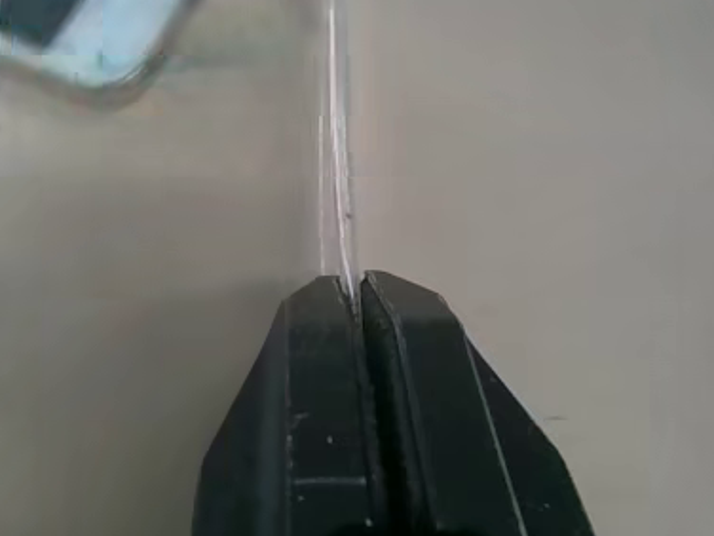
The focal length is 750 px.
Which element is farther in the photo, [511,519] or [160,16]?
[160,16]

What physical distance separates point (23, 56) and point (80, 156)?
22 millimetres

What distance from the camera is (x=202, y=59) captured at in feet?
0.412

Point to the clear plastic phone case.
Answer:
[133,192]

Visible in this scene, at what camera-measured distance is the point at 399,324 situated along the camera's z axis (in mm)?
76

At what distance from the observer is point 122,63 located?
4.85 inches

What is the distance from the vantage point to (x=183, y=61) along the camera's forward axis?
12.5cm

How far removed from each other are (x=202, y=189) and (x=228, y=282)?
17 mm

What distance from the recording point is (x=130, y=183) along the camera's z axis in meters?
0.117

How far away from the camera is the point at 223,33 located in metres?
0.128

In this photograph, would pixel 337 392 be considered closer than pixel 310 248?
Yes

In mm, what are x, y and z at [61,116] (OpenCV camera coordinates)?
(-49, -25, 119)

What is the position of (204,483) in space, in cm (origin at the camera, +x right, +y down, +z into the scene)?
(-1.3, 1.8, 6.3)

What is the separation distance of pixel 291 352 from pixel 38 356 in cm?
5.2

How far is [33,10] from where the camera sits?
12.4 cm

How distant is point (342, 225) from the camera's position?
11.7cm

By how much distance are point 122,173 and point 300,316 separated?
0.180ft
